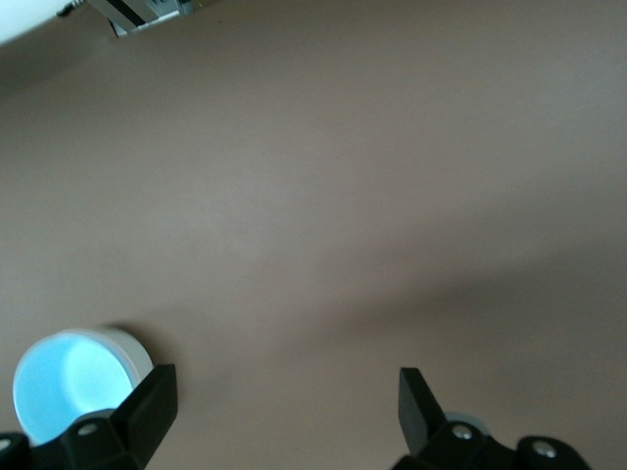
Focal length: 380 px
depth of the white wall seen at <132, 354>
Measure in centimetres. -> 36.6 cm
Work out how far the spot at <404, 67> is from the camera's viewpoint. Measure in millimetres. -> 361 mm
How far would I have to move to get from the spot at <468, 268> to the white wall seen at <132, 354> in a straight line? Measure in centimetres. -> 33.7 cm
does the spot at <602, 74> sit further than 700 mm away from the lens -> no
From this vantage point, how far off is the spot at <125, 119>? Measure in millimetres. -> 387 mm
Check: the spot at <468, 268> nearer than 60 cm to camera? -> yes
